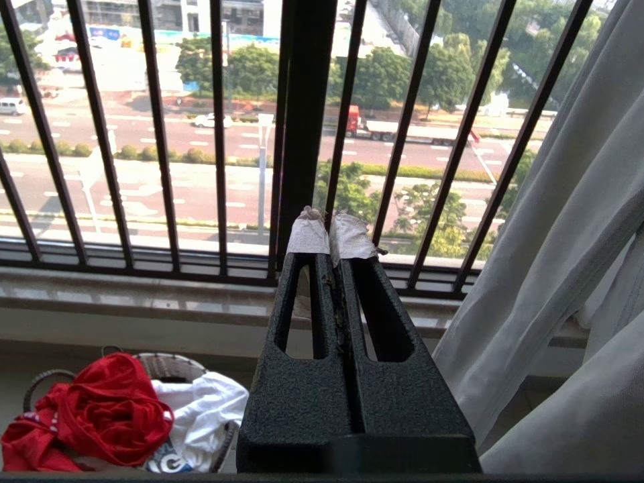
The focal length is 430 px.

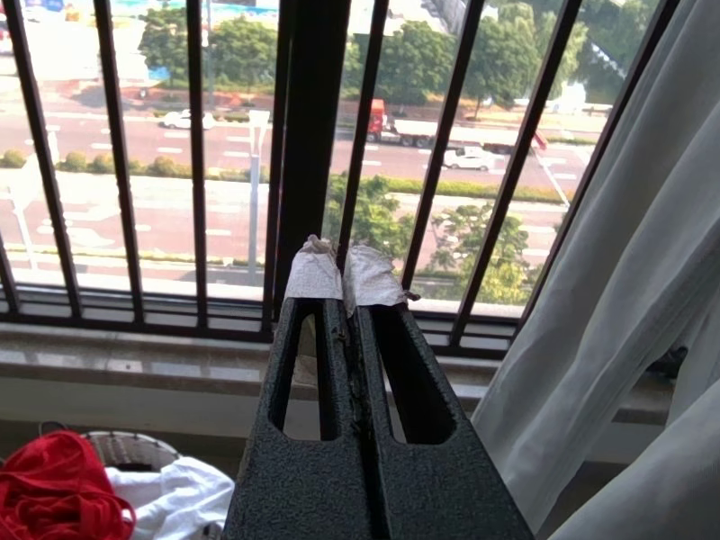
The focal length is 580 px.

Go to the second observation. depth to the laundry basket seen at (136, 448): 941 mm
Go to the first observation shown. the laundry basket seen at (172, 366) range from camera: 964 mm
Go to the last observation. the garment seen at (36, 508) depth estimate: 788 mm
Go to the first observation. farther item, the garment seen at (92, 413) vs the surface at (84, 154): the surface at (84, 154)
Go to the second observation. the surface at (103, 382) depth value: 1122 mm
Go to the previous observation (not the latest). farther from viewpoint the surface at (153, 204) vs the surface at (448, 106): the surface at (153, 204)
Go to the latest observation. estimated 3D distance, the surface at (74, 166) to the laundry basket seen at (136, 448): 489 mm
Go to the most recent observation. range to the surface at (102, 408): 1194 mm
